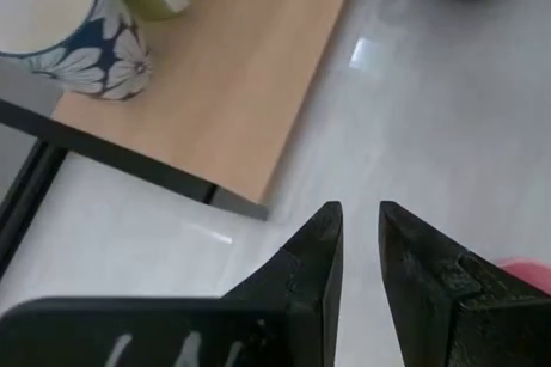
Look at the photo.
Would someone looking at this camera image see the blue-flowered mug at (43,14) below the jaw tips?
No.
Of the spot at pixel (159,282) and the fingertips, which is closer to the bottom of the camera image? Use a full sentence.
The spot at pixel (159,282) is nearer the bottom of the camera image than the fingertips.
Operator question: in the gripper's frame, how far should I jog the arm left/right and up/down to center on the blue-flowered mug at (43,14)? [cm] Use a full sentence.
To line the gripper up with the blue-flowered mug at (43,14) in its own frame, it should move 18 cm to the left and 6 cm up.
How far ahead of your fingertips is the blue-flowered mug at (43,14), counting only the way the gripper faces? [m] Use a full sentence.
To be level with the blue-flowered mug at (43,14), the gripper must still advance 0.15 m.
